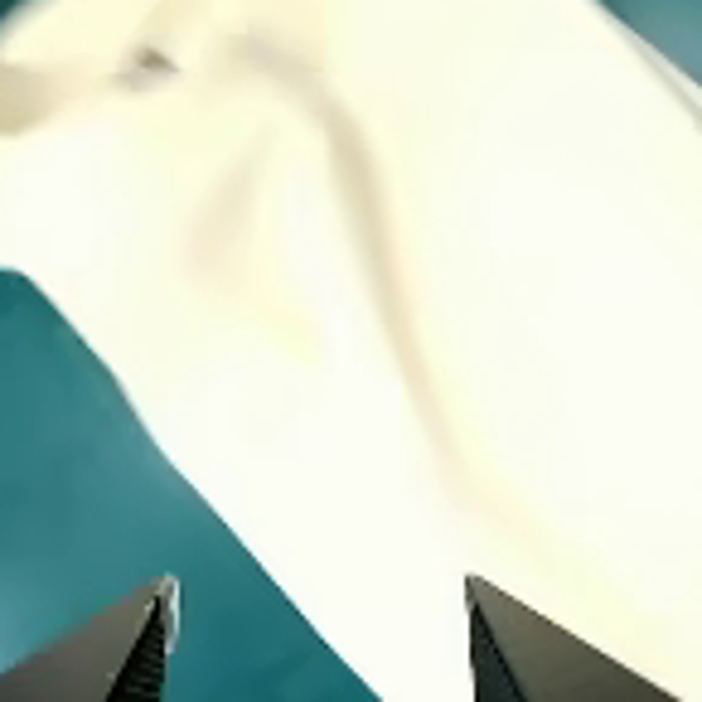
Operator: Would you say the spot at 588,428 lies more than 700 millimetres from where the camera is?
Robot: nope
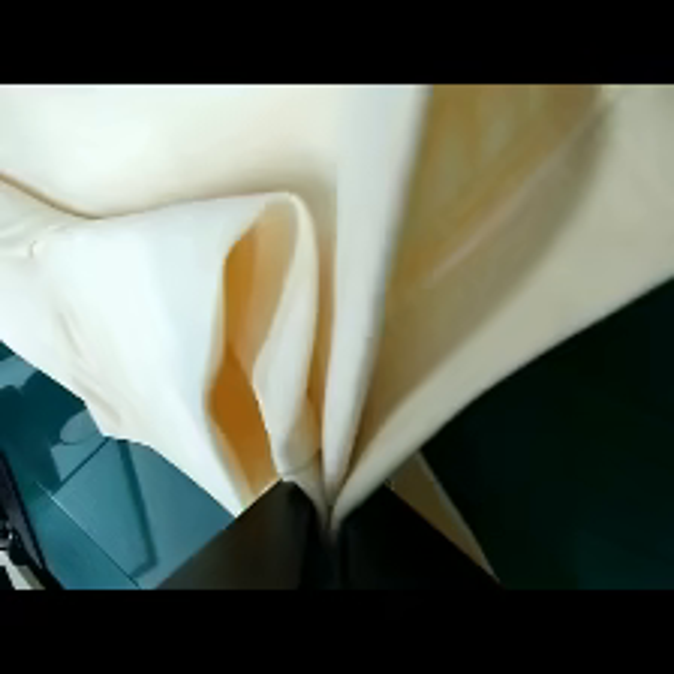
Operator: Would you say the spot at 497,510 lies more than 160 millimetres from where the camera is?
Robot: yep
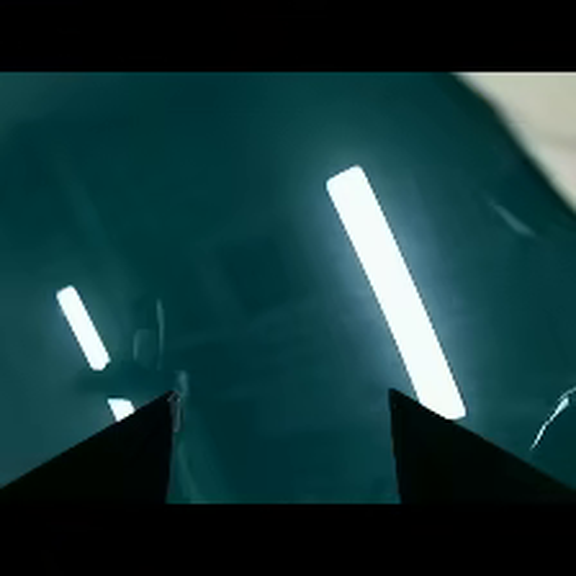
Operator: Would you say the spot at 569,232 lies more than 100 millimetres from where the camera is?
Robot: yep
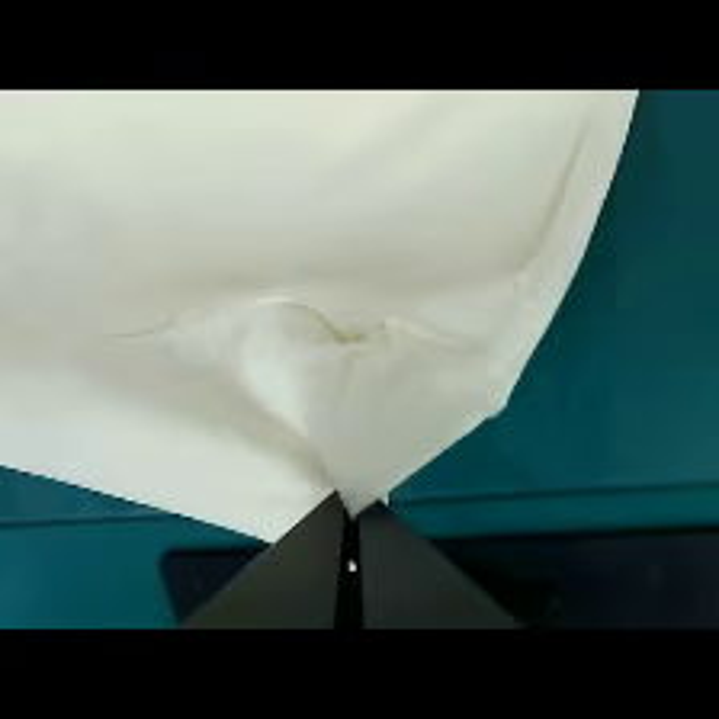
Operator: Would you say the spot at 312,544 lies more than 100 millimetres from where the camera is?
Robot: yep
